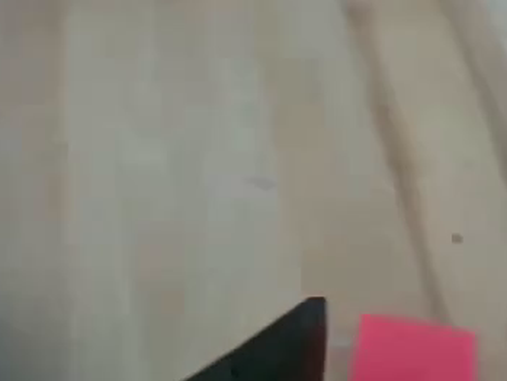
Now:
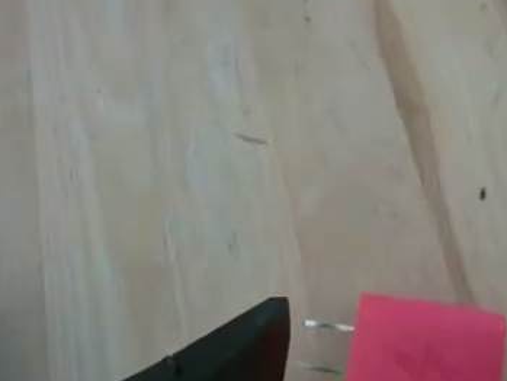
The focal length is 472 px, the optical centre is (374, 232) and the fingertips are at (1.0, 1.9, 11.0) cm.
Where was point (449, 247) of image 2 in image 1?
[429, 281]
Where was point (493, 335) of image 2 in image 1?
[467, 349]
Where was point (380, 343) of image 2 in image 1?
[379, 355]
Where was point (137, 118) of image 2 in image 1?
[160, 159]
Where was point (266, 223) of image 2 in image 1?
[274, 254]
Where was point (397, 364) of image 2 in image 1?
[392, 372]
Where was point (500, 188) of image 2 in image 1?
[472, 234]
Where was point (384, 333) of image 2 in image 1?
[381, 347]
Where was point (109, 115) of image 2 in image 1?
[135, 155]
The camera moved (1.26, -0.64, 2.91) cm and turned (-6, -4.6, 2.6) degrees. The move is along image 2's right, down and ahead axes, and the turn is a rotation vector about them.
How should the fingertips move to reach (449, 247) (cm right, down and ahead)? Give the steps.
Match in image 1: (429, 281)
Lens distortion: small
With the camera's turn undone = (429, 281) rotated by (6, 4.6, -2.6) degrees = (469, 228)
Shift in x = 469 - 449 = 20 px
Pixels from centre = 469 - 374 = 95 px
Depth = (focal length * move right - pixels from centre * move ahead) / shift = (472 * 1.26 - 95 * 2.91) / 20 = (594.72 - 276.45) / 20 = 318.27 / 20 = 15.9 cm
Right of the camera = (x - centre x) * depth / focal length = (449 - 374) * 15.9 / 472 = 2.5 cm
Down from the camera = (y - centre y) * depth / focal length = (247 - 232) * 15.9 / 472 = 0.5 cm
From the fingertips = (right, down, depth) - fingertips = (2.5, 0.5, 15.9) - (1.0, 1.9, 11.0) = (1.5, -1.4, 4.9) cm
Between the fingers? no
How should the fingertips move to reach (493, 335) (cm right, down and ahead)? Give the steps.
Match in image 1: (467, 349)
Lens distortion: small
With the camera's turn undone = (467, 349) rotated by (6, 4.6, -2.6) degrees = (509, 294)
Shift in y = 294 - 335 = -41 px
Pixels from centre = 294 - 232 = 62 px
Depth = (focal length * move down - pixels from centre * move ahead) / shift = (472 * (-0.64) - 62 * 2.91) / (-41) = (-302.08 - 180.42) / (-41) = -482.5 / (-41) = 11.8 cm
Right of the camera = (x - centre x) * depth / focal length = (493 - 374) * 11.8 / 472 = 3.0 cm
Down from the camera = (y - centre y) * depth / focal length = (335 - 232) * 11.8 / 472 = 2.6 cm
From the fingertips = (right, down, depth) - fingertips = (3.0, 2.6, 11.8) - (1.0, 1.9, 11.0) = (2.0, 0.7, 0.8) cm
Between the fingers? maybe
